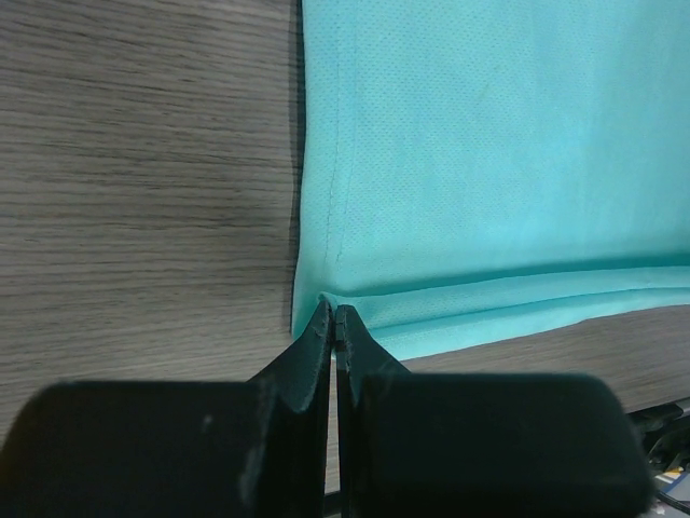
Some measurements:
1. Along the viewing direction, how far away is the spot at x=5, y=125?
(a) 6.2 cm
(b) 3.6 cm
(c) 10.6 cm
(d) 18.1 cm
c
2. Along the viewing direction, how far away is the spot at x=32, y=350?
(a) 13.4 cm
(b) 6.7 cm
a
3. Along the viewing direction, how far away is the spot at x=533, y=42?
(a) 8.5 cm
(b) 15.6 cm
b
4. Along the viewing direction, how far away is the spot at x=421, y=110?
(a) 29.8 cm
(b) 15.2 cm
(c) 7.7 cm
b
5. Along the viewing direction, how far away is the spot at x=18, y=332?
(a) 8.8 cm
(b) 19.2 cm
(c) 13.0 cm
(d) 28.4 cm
c
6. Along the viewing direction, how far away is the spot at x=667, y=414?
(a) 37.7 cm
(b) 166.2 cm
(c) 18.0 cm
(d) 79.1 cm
a
